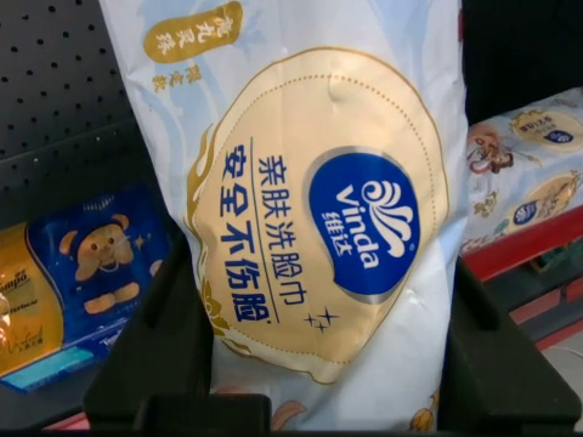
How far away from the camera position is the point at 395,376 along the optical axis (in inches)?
3.44

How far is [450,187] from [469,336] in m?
0.03

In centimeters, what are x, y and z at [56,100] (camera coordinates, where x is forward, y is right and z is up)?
(43.7, -26.3, 13.2)

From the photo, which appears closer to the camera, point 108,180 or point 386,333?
point 386,333

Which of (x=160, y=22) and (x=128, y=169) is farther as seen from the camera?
(x=128, y=169)

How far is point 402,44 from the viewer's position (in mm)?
74

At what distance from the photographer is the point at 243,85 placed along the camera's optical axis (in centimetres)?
7.9

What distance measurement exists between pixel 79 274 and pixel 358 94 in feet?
1.13

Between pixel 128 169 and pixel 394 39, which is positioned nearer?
pixel 394 39

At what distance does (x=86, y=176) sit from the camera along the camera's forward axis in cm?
49.6

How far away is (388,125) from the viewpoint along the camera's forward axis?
0.07m

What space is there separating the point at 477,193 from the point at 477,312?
0.25 m

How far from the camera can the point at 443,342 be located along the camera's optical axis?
0.294 ft

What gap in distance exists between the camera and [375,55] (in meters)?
0.07

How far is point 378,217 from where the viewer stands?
0.08 meters

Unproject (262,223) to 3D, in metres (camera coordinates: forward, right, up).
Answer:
(0.081, -0.006, -0.001)

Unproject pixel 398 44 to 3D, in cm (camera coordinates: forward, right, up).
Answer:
(7.4, 1.9, 3.1)

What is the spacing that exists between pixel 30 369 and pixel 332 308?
334mm

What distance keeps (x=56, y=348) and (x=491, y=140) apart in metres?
0.40

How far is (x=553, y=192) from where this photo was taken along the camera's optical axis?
1.166ft
